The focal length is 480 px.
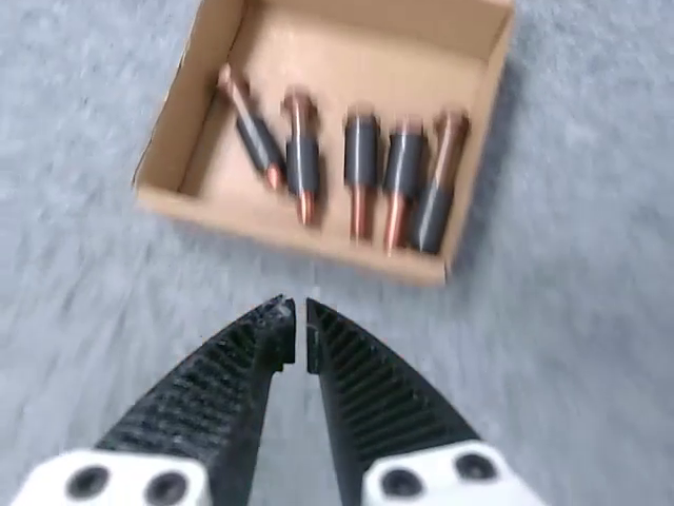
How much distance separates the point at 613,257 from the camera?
0.245 metres

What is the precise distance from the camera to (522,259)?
0.247m

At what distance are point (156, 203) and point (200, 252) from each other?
0.042 meters

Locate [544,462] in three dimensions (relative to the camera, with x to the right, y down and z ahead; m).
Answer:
(0.102, 0.102, 0.229)

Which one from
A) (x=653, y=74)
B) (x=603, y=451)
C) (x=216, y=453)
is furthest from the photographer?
(x=653, y=74)

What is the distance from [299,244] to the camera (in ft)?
0.712

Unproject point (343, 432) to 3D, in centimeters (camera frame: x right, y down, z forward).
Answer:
(0.2, 3.5, 9.0)

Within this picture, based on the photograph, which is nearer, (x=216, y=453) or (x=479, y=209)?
(x=216, y=453)

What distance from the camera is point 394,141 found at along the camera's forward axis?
24.0 cm

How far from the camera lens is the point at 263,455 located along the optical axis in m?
0.237

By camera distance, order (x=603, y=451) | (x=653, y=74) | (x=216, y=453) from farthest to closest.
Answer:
(x=653, y=74) > (x=603, y=451) > (x=216, y=453)

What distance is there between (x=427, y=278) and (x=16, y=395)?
0.718 ft

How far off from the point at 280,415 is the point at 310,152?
13.4cm

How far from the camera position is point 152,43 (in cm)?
28.3

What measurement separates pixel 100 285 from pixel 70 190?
58 millimetres

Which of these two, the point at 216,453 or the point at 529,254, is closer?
the point at 216,453

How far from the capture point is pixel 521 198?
253 millimetres

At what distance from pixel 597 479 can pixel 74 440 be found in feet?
0.845

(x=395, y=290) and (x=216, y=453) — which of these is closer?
(x=216, y=453)

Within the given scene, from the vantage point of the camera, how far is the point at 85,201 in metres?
0.266

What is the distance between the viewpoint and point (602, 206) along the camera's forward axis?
250 millimetres

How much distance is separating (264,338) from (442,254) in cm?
12.6

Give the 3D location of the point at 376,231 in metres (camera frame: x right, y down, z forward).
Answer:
(0.024, -0.008, 0.250)
